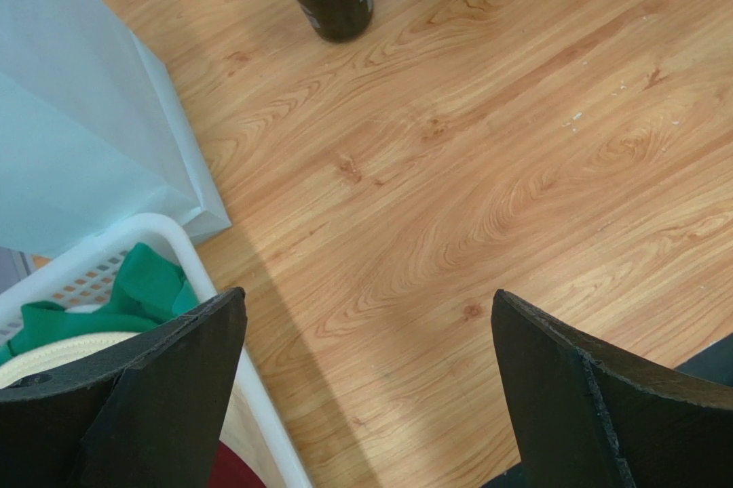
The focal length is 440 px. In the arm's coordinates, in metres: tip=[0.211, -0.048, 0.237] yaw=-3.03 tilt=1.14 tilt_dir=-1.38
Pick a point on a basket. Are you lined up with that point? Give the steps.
Basket: at (72, 282)
Spot straight below the gripper: (418, 340)
Offset right in the image: about -0.249 m
Offset up in the image: about 0.037 m
Image right, in the arm's axes = (cos(yaw), sin(yaw)) = (cos(-3.03), sin(-3.03)) = (-0.994, -0.111)
Image up, in the arm's axes = (-sin(yaw), cos(yaw)) = (0.111, -0.994)
Move = offset right * image right + offset up * image up = -0.249 * (-0.994, -0.111) + 0.037 * (0.111, -0.994) = (0.252, -0.009) m
Target = tip + move = (0.211, -0.048) + (0.252, -0.009) = (0.463, -0.057) m
Length of the move = sqrt(0.252^2 + (-0.009)^2) = 0.252 m
Lined up (within 0.02 m)? 0.252 >= 0.02, so no
